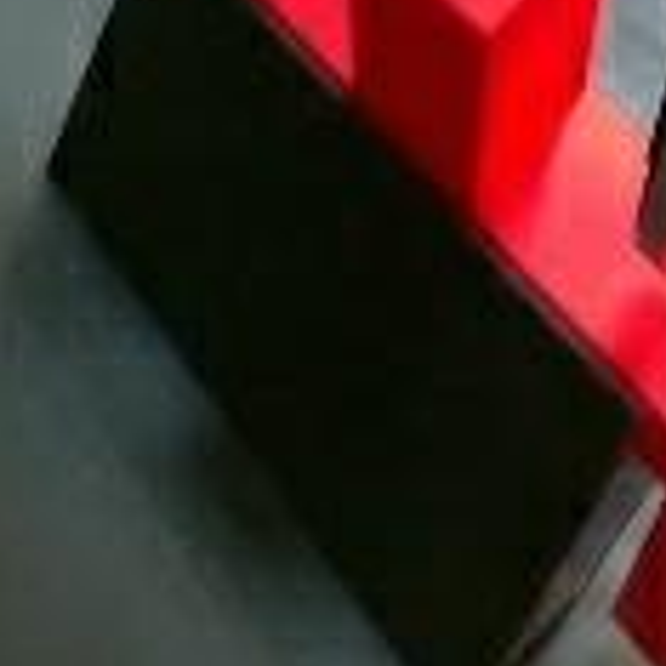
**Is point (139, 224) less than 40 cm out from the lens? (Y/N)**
Y

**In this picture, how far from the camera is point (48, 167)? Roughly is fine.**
19 cm

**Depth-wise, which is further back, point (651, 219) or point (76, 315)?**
point (76, 315)

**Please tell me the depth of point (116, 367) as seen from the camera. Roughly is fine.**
16 cm

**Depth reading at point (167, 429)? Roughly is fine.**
16 cm

